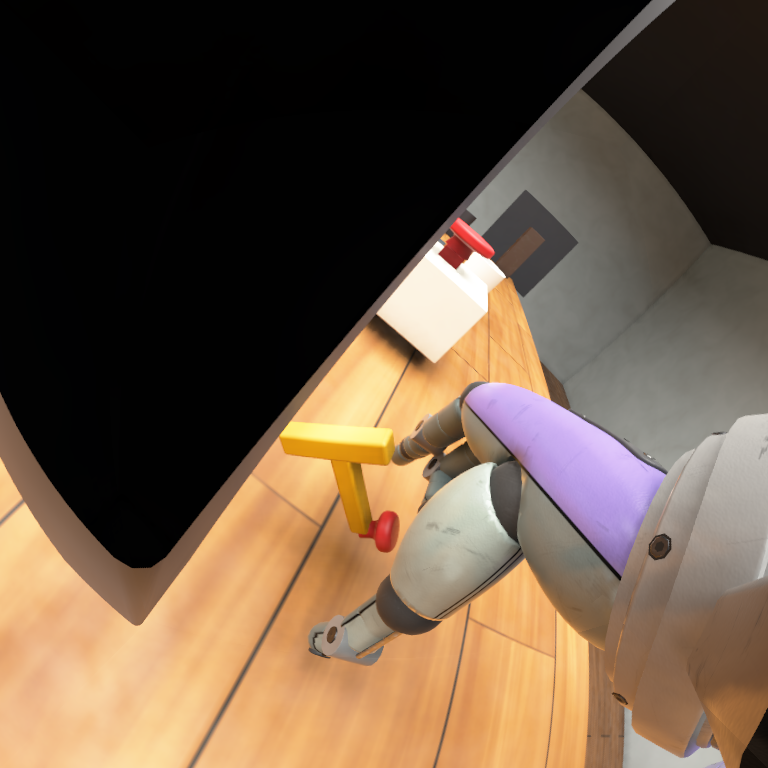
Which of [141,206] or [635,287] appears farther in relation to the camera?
[635,287]

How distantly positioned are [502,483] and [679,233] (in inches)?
220.33

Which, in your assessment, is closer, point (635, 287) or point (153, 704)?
point (153, 704)

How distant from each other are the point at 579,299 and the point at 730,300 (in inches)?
84.49

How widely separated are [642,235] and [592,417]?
8.565ft

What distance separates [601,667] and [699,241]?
5.239 meters

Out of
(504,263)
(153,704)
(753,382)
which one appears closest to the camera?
(153,704)

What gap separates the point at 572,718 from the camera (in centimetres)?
16.6

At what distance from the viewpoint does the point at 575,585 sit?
0.049m

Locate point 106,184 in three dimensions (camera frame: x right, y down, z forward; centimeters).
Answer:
(-2.6, -1.9, 2.1)

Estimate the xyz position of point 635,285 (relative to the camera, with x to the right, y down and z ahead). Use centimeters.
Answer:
(351.5, -137.7, 386.5)

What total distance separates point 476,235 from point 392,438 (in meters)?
0.273

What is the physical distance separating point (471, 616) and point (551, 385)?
4.654 meters

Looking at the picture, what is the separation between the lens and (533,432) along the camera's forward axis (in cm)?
8.0

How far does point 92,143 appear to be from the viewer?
0.017m

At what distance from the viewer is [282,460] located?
196mm

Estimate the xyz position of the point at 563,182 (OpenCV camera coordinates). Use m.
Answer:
(2.322, -2.606, 3.578)

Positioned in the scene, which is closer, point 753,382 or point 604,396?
point 753,382

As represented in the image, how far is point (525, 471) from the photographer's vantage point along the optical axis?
7.4cm

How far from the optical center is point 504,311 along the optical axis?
0.947 meters

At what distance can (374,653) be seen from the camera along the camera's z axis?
97 millimetres

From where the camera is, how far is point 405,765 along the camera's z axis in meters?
0.101

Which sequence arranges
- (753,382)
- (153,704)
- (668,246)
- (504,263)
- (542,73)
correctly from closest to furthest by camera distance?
(542,73) → (153,704) → (504,263) → (753,382) → (668,246)
